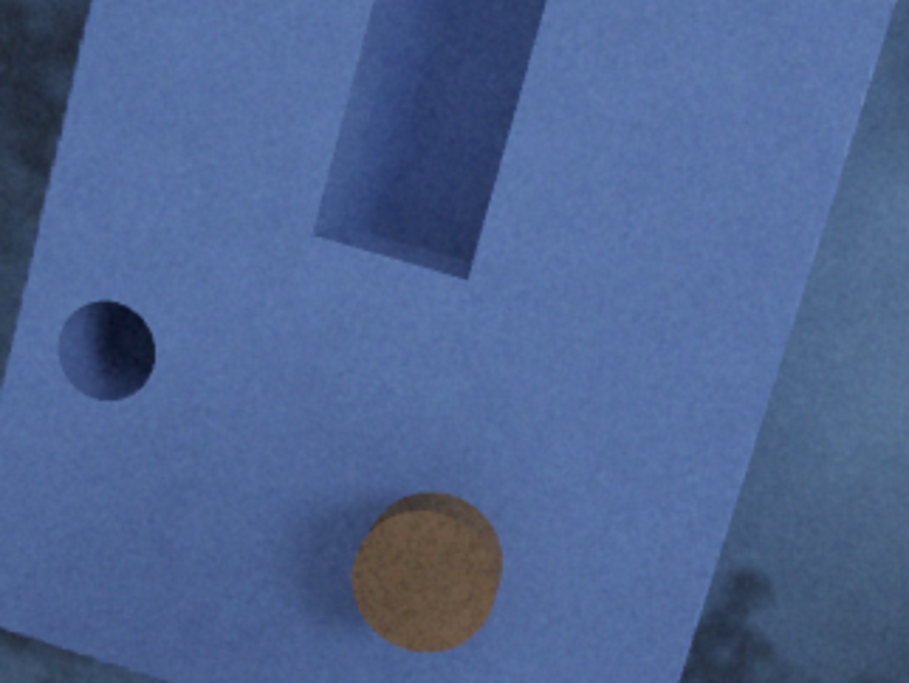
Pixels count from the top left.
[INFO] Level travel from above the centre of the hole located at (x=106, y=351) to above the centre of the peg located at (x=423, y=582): 4.5 centimeters
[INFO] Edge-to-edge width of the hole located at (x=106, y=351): 1.2 centimeters
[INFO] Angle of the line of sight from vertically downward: 11 deg
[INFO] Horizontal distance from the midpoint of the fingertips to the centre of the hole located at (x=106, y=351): 4.5 centimeters
